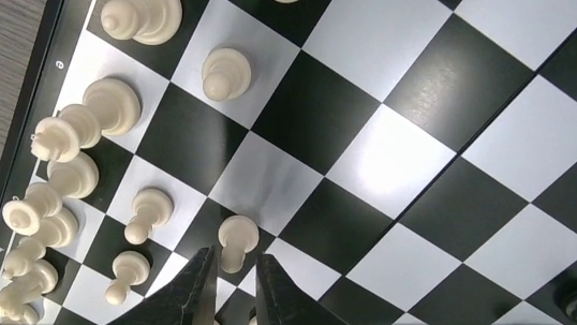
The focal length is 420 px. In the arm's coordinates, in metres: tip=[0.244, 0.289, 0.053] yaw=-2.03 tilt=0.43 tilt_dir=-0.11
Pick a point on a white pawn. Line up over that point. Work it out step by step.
White pawn: pixel (239, 239)
Where the gripper would land: (234, 259)
Error right in the image ≈ 0.000 m
Error up in the image ≈ 0.002 m
Image right, in the arm's axes = (cos(yaw), sin(yaw)) = (cos(-2.03), sin(-2.03)) = (-0.443, -0.896)
Image up, in the arm's axes = (-sin(yaw), cos(yaw)) = (0.896, -0.443)
Move = error right * image right + error up * image up = 0.000 * (-0.443, -0.896) + 0.002 * (0.896, -0.443) = (0.002, -0.001) m
Goal = tip + move = (0.244, 0.289) + (0.002, -0.001) = (0.246, 0.288) m
Distance to move = sqrt(0.002^2 + (-0.001)^2) = 0.002 m
Lined up to begin with (within 0.02 m)? 0.002 < 0.02, so yes
